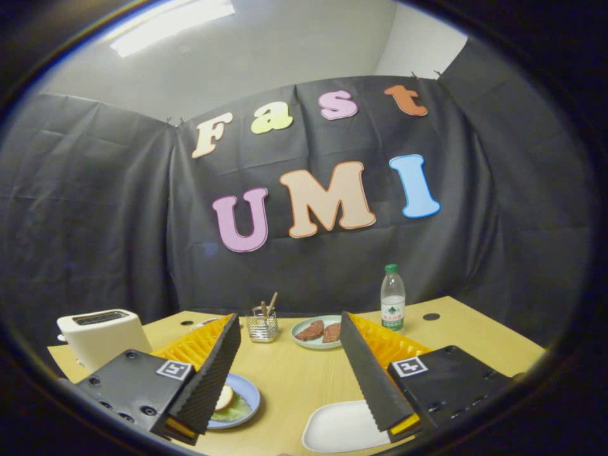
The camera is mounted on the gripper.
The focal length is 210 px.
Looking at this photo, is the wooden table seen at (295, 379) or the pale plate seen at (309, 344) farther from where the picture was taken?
the pale plate
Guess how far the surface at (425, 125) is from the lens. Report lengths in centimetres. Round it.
81 cm
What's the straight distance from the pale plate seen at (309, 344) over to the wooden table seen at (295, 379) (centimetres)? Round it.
14 cm
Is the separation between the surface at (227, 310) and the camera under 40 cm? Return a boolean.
false
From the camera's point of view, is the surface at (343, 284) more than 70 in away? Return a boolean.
false
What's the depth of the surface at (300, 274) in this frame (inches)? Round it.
35 in
